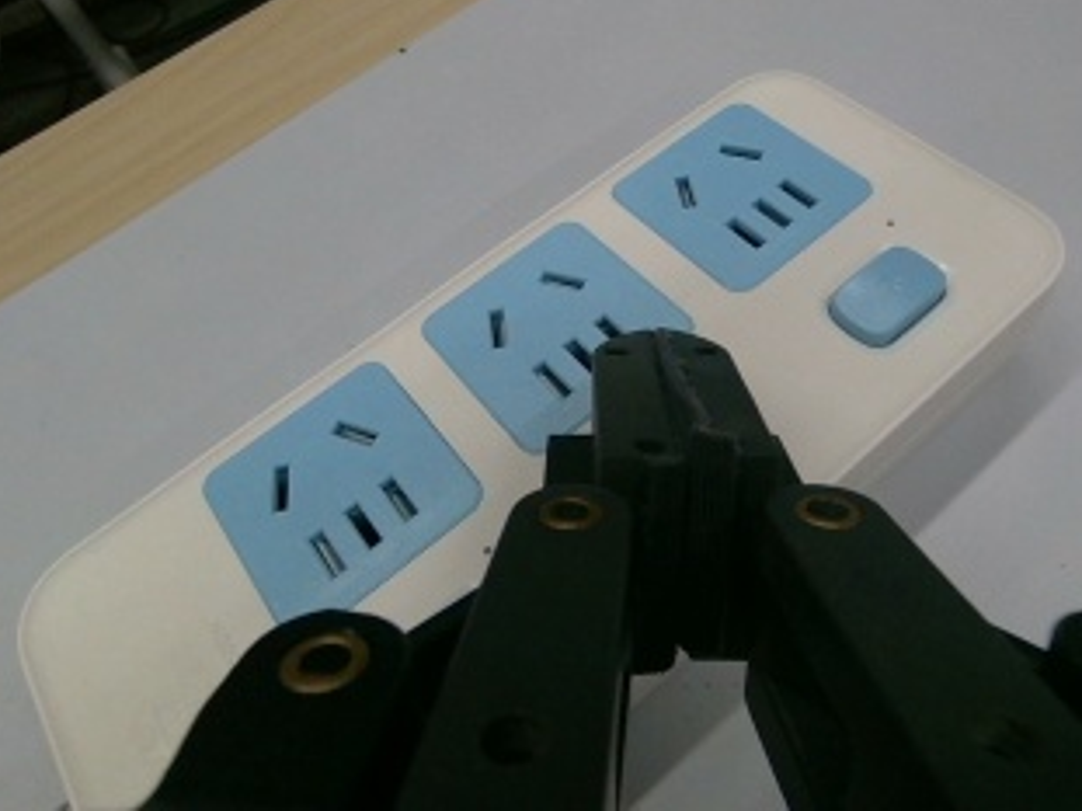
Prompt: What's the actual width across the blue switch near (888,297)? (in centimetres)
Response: 1.2 centimetres

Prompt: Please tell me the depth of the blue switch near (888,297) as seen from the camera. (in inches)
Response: 4.6 inches

